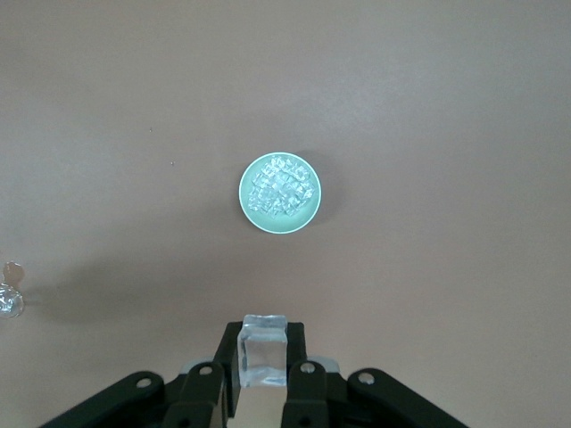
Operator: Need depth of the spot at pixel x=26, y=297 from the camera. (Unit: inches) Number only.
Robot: 26.7
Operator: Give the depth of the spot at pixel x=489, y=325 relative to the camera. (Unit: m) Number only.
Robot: 0.645
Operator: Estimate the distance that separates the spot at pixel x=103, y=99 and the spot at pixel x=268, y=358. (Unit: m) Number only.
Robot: 0.605
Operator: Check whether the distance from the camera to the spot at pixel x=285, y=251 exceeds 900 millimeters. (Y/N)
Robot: N
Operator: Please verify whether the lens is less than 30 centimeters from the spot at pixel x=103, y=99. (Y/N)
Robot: N
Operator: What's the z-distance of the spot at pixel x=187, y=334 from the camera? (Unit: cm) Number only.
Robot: 67.8
